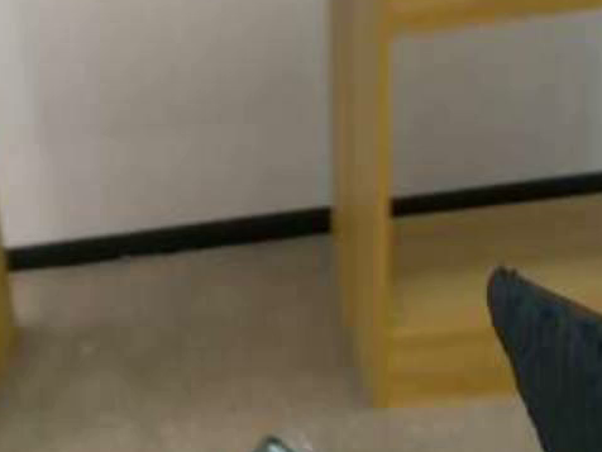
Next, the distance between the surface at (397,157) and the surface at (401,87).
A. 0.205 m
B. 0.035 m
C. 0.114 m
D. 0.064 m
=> C
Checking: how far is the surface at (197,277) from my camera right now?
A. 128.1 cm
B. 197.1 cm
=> A
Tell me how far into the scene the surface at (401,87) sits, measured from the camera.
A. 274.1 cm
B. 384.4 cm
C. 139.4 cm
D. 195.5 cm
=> C
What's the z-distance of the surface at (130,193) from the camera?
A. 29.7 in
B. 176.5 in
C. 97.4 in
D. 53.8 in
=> D
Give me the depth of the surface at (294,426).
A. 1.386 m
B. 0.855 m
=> B
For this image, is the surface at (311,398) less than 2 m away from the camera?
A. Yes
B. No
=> A
